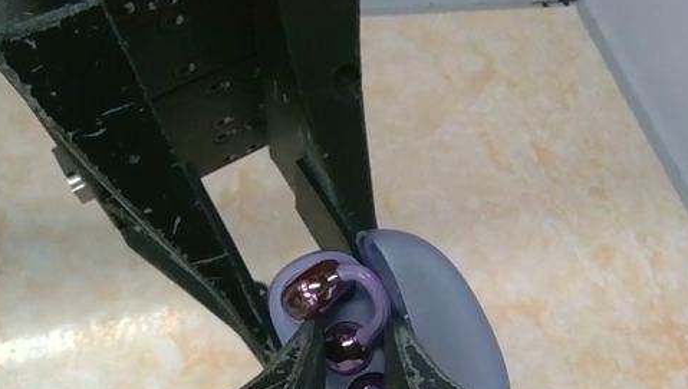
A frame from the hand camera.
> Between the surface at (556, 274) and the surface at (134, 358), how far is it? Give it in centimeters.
approximately 37.0cm
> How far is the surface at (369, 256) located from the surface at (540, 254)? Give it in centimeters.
approximately 45.9cm
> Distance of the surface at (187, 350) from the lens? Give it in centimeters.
approximately 47.9cm
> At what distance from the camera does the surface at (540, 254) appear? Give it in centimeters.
approximately 56.9cm
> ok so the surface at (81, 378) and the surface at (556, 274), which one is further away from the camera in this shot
the surface at (556, 274)
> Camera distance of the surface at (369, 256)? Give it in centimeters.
approximately 14.8cm
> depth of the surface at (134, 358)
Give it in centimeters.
approximately 47.1cm
